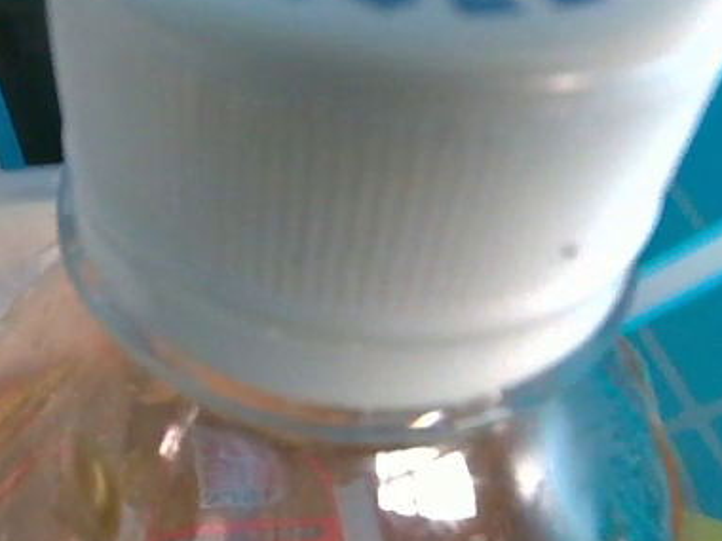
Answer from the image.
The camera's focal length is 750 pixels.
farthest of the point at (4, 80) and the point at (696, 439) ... the point at (4, 80)
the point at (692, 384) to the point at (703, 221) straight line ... 0.055m
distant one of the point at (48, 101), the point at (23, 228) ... the point at (48, 101)
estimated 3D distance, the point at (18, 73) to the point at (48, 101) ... 0.056m
